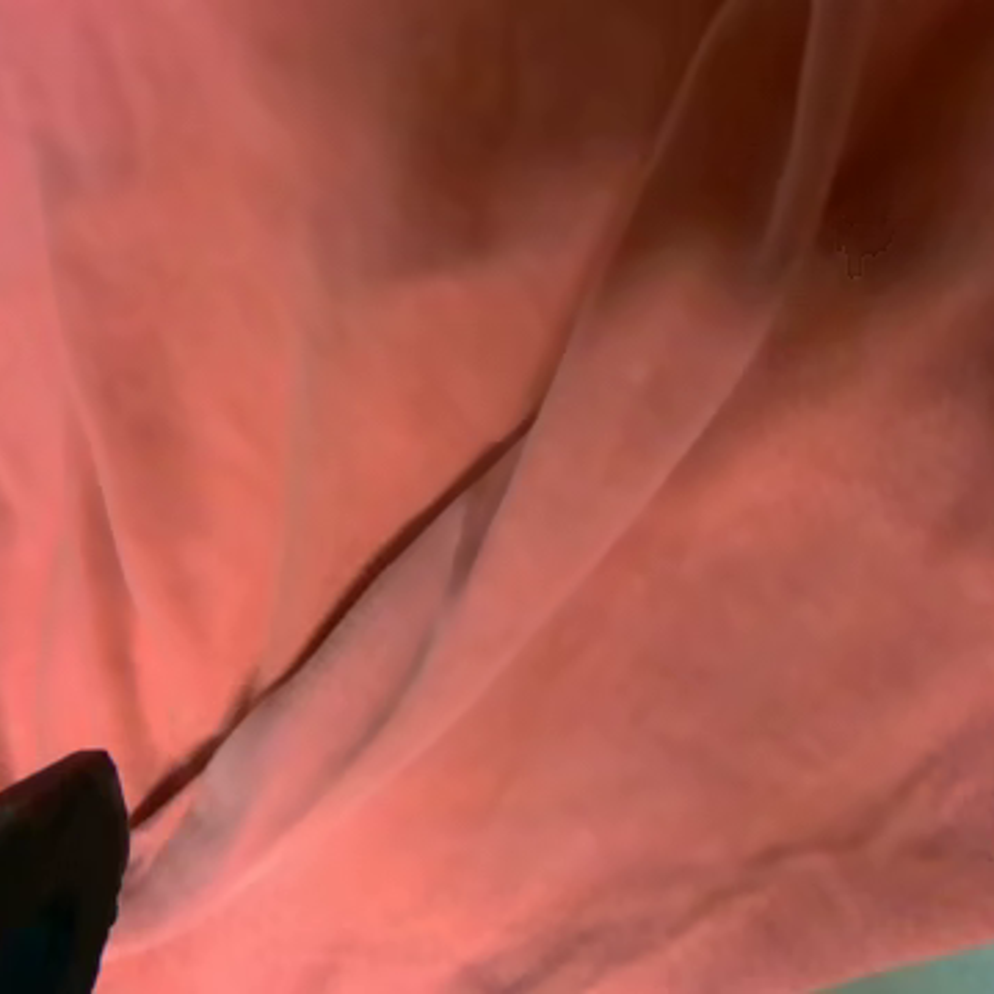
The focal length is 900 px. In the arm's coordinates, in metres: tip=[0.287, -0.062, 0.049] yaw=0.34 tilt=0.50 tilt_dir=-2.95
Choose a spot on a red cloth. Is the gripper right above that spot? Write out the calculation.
Red cloth: pixel (942, 288)
Spot straight below the gripper: (737, 594)
Offset right in the picture ≈ 0.024 m
Offset up in the picture ≈ 0.050 m
Picture right, in the arm's axes = (cos(yaw), sin(yaw)) = (cos(0.34), sin(0.34)) = (0.943, 0.333)
Picture up, in the arm's axes = (-sin(yaw), cos(yaw)) = (-0.333, 0.943)
Move = offset right · picture right + offset up · picture up = 0.024 · (0.943, 0.333) + 0.050 · (-0.333, 0.943) = (0.006, 0.055) m
Target = tip + move = (0.287, -0.062) + (0.006, 0.055) = (0.293, -0.007) m
Distance to move = √(0.006² + 0.055²) = 0.055 m
Lined up (within 0.02 m)? 0.055 ≥ 0.02, so no
